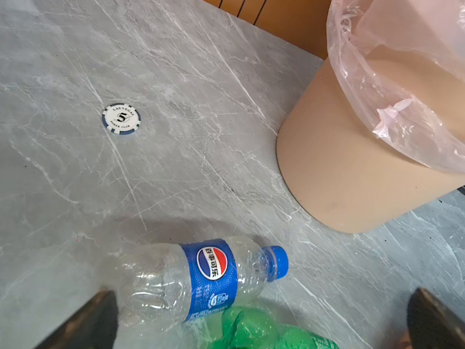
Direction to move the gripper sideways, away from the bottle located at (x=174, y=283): right.
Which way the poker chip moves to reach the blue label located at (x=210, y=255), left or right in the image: right.
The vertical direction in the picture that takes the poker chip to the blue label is down.
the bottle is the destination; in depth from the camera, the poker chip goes closer
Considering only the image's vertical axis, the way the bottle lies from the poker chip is down.
